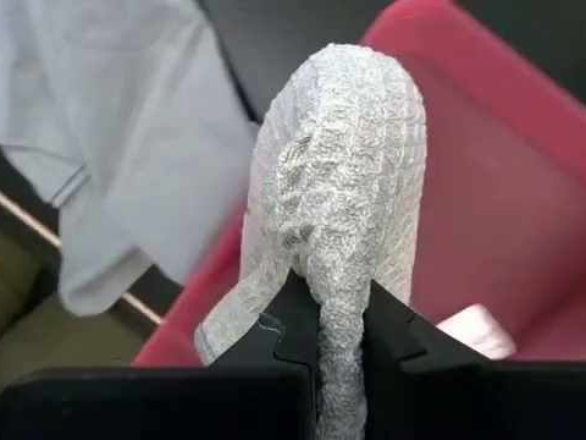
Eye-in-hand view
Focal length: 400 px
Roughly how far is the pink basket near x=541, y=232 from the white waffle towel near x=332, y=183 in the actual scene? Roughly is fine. Roughly 20 cm in a straight line.
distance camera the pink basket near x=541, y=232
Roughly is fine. Depth: 23 cm.
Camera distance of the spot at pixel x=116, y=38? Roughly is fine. It's 23 cm away.
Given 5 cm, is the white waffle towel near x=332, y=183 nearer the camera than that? no
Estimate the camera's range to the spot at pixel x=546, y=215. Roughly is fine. It's about 23 cm away.
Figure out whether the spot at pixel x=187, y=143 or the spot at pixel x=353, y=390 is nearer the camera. The spot at pixel x=353, y=390 is the nearer one.
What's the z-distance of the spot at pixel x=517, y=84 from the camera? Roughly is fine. It's about 18 cm away.
